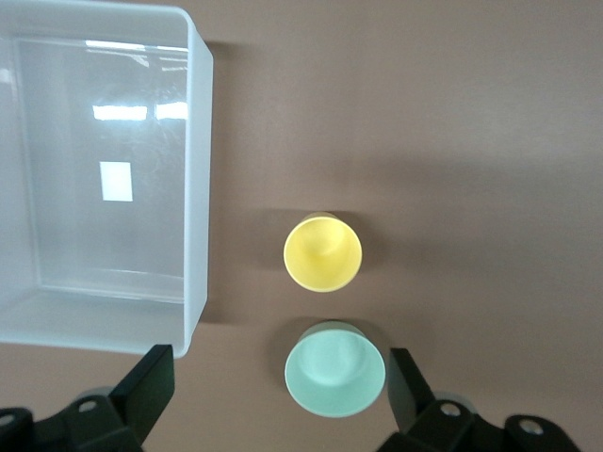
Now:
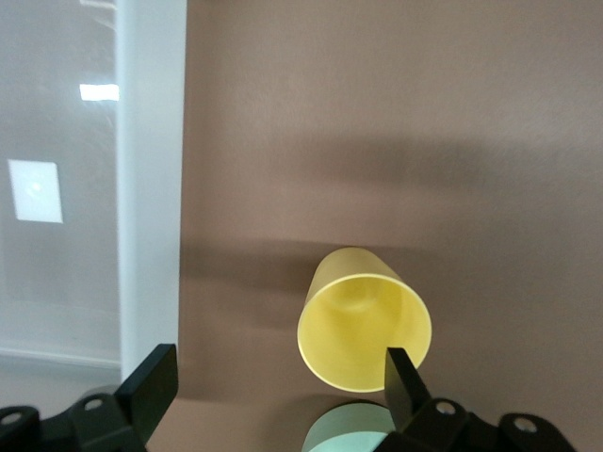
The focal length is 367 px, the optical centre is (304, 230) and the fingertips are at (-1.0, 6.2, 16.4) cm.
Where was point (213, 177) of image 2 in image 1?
[229, 168]
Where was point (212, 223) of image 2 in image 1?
[229, 197]
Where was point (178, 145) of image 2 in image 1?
[209, 149]
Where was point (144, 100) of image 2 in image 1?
[196, 123]
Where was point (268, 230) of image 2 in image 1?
[266, 201]
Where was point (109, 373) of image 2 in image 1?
[172, 306]
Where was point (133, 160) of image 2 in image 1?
[192, 157]
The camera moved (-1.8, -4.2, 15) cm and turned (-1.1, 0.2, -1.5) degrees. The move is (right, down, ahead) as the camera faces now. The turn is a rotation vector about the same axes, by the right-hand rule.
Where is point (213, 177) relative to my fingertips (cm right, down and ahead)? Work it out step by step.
In image 1: (229, 168)
Lens distortion: small
Without the rotation = (229, 168) rotated by (1.1, -0.2, 1.5) degrees = (229, 159)
Shift in y = 159 - 177 = -18 px
Pixels from centre = 159 - 230 = -71 px
Depth = (focal length * move down - pixels from centre * move ahead) / shift = (367 * (-4.2) - (-71) * 15) / (-18) = (-1541.4 - (-1065)) / (-18) = -476.4 / (-18) = 26.5 cm
Right of the camera = (x - centre x) * depth / focal length = (213 - 304) * 26.5 / 367 = -6.6 cm
Down from the camera = (y - centre y) * depth / focal length = (177 - 230) * 26.5 / 367 = -3.8 cm
Offset = (right, down, depth) - fingertips = (-6.6, -3.8, 26.5) - (-1.0, 6.2, 16.4) = (-5.6, -10.0, 10.1) cm
If I closed now, would that point be between the fingertips? no
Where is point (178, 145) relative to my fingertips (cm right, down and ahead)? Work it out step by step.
In image 1: (209, 149)
Lens distortion: small
Without the rotation = (209, 149) rotated by (1.1, -0.2, 1.5) degrees = (209, 139)
Shift in x = 209 - 178 = 31 px
Pixels from centre = 209 - 304 = -95 px
Depth = (focal length * move right - pixels from centre * move ahead) / shift = (367 * (-1.8) - (-95) * 15) / 31 = (-660.6 - (-1425)) / 31 = 764.4 / 31 = 24.7 cm
Right of the camera = (x - centre x) * depth / focal length = (178 - 304) * 24.7 / 367 = -8.5 cm
Down from the camera = (y - centre y) * depth / focal length = (145 - 230) * 24.7 / 367 = -5.7 cm
Offset = (right, down, depth) - fingertips = (-8.5, -5.7, 24.7) - (-1.0, 6.2, 16.4) = (-7.5, -11.9, 8.3) cm
If I closed now, would that point be between the fingertips? no
